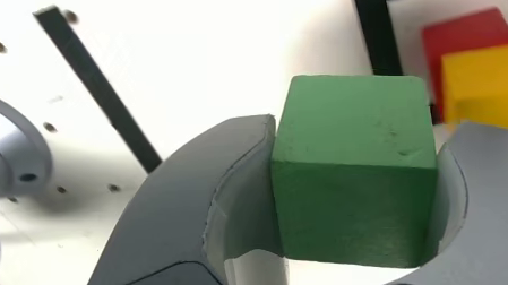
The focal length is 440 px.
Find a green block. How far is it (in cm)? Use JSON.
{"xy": [353, 173], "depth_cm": 10.2}
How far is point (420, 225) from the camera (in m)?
0.11
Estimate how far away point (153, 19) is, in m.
0.27
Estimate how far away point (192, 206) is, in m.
0.09
